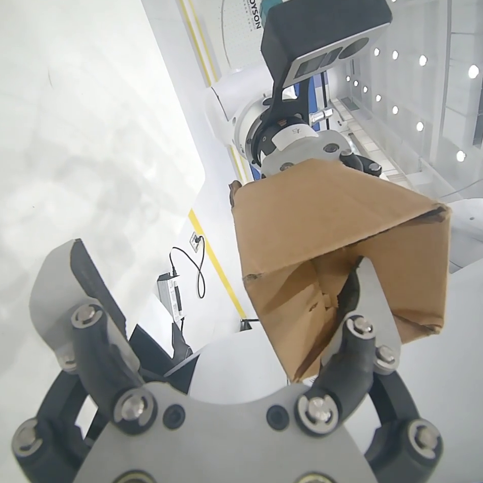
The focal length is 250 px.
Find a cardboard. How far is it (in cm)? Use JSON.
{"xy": [305, 223], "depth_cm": 11.2}
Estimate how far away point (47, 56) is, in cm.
26.1
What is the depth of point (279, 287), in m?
0.11
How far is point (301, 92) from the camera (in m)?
0.21
